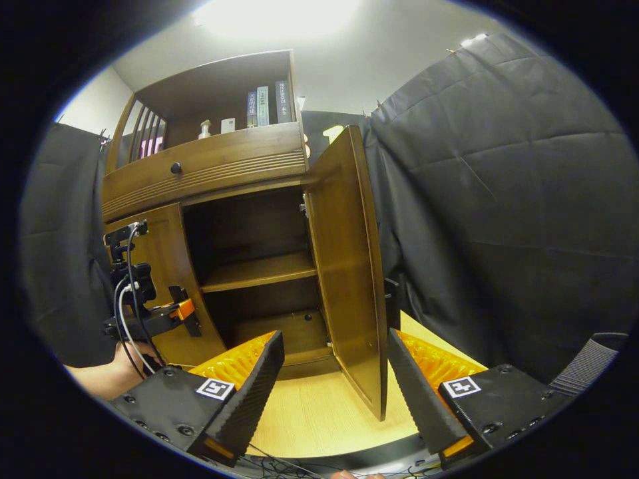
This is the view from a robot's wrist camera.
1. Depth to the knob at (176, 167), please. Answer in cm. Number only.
36.7
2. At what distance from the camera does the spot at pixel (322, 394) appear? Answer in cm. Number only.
43.7
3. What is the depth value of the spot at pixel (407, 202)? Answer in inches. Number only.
42.0
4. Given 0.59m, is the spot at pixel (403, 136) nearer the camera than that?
Nope
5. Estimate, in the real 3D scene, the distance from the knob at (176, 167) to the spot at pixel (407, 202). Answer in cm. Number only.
105.6
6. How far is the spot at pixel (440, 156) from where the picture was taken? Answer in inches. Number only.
30.2
